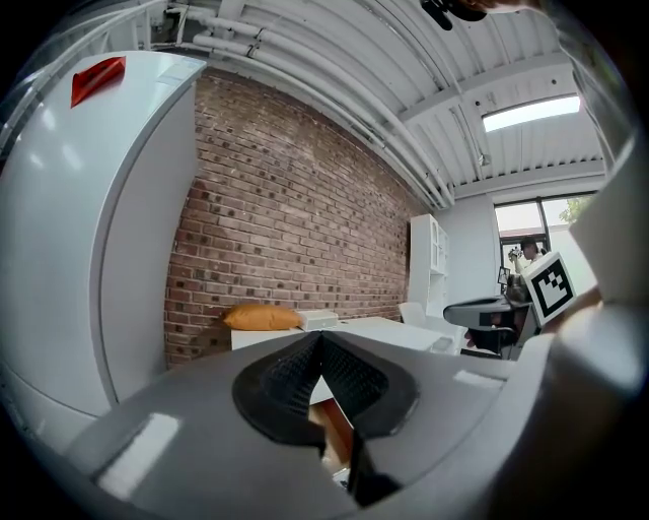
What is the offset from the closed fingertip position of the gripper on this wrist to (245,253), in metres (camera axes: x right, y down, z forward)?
(-0.423, -0.079, 0.686)

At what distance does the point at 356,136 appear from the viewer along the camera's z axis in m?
1.43

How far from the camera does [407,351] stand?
69 mm

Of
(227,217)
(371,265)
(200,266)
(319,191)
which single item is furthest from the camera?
(371,265)

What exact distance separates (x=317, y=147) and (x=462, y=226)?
2941 millimetres

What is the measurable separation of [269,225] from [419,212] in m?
2.44

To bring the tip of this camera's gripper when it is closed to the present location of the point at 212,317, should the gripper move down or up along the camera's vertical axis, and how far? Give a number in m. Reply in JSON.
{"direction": "down", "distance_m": 0.258}

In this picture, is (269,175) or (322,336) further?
(269,175)

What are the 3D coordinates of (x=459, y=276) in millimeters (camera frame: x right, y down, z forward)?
(2444, 330, 2150)

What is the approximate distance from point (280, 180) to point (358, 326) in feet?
3.71

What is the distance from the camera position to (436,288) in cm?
203.2

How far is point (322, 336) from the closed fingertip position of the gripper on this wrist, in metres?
0.01

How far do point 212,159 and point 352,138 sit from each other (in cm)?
139.0

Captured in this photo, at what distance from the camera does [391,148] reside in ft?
5.00

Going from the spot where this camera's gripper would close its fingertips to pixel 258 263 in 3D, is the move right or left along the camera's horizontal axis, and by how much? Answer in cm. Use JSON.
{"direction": "left", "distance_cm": 36.6}

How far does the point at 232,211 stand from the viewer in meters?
0.76

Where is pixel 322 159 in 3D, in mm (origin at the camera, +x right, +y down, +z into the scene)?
(15, -808, 1136)

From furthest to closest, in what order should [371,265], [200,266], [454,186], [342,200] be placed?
[454,186] → [371,265] → [342,200] → [200,266]

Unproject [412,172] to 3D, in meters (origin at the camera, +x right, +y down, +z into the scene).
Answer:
(1.313, -1.241, 1.852)

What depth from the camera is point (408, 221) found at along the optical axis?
1941mm

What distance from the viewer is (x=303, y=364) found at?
0.09 metres

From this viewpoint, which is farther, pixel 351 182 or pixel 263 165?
pixel 351 182

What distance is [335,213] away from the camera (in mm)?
1172

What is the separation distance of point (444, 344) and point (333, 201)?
176.3cm

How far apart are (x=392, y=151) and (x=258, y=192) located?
67.51 inches

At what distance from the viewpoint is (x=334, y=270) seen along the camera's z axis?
3.742 feet

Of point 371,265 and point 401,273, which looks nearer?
point 371,265
